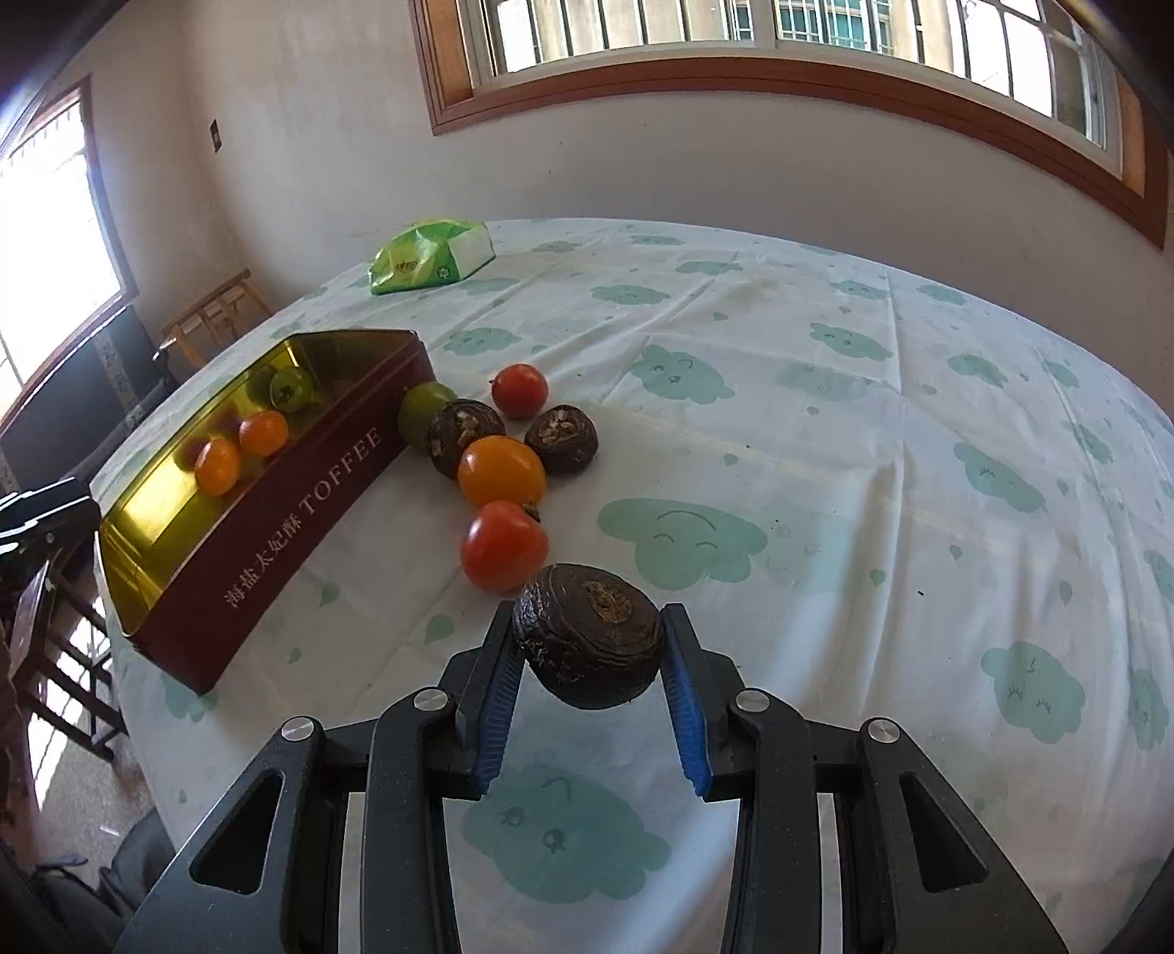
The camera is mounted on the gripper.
**Question:** Distance between the dark wrinkled fruit at (588, 634) and the green tomato at (425, 398) please
Reply in plain English.
**Answer:** About 0.169 m apart.

**Question:** how wide would u say the dark wrinkled fruit at (588, 634) is
Reply in plain English.
**Answer:** 0.039 m or so.

**Question:** Checking: how far is the dark wrinkled fruit at (588, 634) from my camera right now? Reply in plain English.
**Answer:** Its depth is about 0.101 m.

**Question:** How far is the green tomato at (425, 398) from me, looking through this camera? Reply in plain English.
**Answer:** 0.221 m from the camera.

